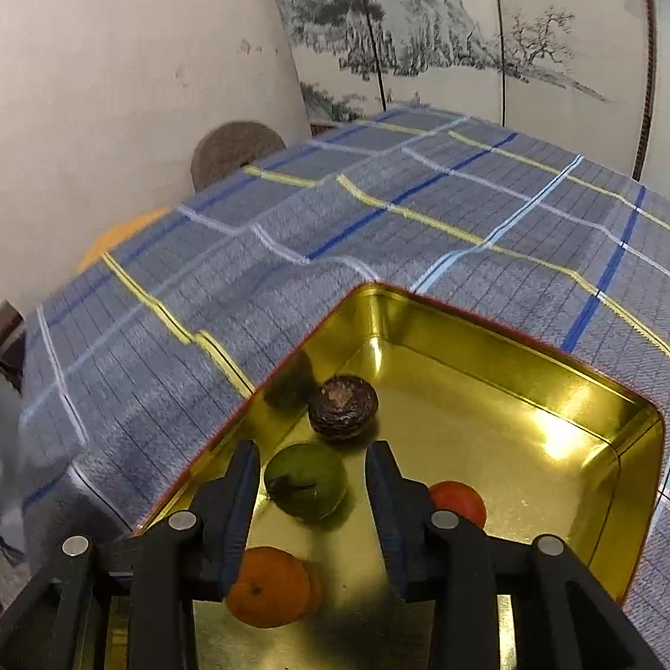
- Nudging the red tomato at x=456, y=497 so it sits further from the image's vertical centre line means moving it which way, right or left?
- right
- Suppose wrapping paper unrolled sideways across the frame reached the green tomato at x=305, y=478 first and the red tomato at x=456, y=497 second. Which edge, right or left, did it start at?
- left
